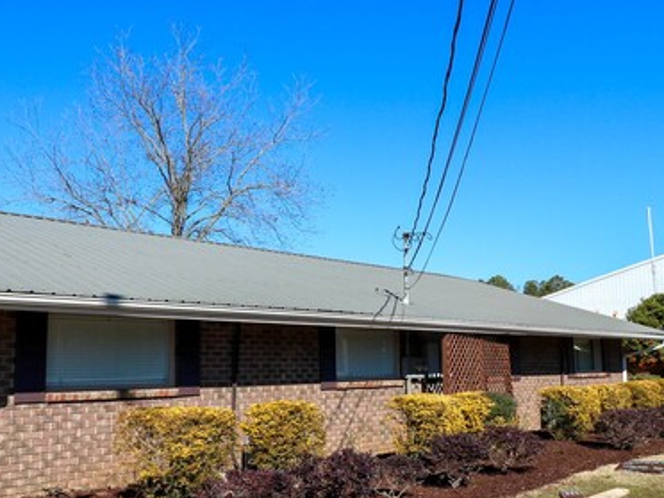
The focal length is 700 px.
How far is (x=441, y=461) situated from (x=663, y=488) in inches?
120

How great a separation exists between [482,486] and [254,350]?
3706mm

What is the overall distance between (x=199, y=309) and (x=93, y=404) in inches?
69.2

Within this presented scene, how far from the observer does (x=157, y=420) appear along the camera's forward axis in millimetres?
7294

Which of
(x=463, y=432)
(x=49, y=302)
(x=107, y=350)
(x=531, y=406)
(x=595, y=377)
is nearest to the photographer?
(x=49, y=302)

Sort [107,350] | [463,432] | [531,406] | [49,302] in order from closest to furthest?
[49,302]
[107,350]
[463,432]
[531,406]

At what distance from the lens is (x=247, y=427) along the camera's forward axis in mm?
8771

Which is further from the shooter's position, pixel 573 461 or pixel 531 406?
pixel 531 406

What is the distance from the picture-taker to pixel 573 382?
1884cm

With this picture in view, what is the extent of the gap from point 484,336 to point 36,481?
1003 cm

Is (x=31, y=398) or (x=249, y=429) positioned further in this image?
(x=249, y=429)

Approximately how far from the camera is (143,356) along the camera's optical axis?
29.4 feet

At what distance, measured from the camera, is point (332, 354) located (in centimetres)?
1183

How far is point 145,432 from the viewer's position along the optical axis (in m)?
7.30

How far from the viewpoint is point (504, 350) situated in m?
15.1

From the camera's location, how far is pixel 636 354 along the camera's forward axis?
26.1 metres

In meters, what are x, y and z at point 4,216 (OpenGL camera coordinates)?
(-5.93, 0.59, -12.07)

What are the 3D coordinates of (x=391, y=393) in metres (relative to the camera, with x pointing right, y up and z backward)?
(1.08, -2.69, -13.01)

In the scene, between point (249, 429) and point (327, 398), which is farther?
point (327, 398)

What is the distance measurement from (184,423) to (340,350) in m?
5.15

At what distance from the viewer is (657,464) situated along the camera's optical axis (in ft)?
36.3

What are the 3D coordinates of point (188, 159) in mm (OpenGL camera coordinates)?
(-5797, 3565, -27811)

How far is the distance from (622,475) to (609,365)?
11.3 meters
